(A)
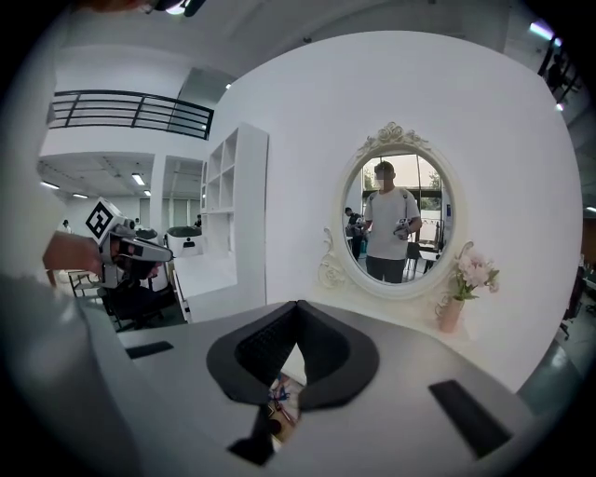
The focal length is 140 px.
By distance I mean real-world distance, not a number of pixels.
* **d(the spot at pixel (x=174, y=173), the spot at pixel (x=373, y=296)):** 434.7 cm
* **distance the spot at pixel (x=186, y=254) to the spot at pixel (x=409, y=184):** 239.3 cm
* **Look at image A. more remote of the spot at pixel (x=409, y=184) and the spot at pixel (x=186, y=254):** The spot at pixel (x=186, y=254)
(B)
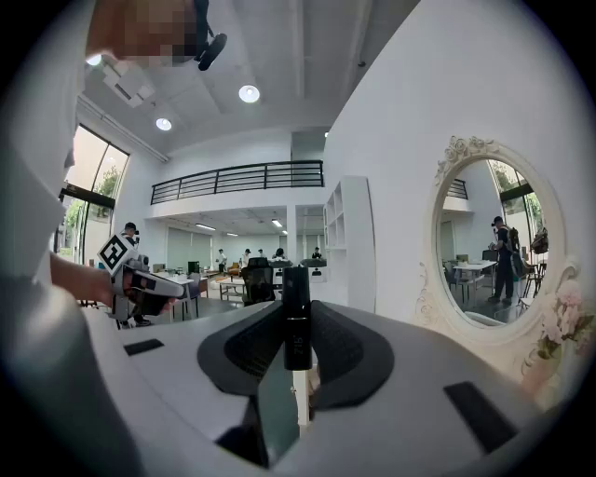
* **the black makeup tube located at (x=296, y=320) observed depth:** 9.8 cm
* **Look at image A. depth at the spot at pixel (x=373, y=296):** 54.3 cm
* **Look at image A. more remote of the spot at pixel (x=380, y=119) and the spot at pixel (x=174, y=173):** The spot at pixel (x=174, y=173)
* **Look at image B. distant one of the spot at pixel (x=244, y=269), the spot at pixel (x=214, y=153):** The spot at pixel (x=214, y=153)
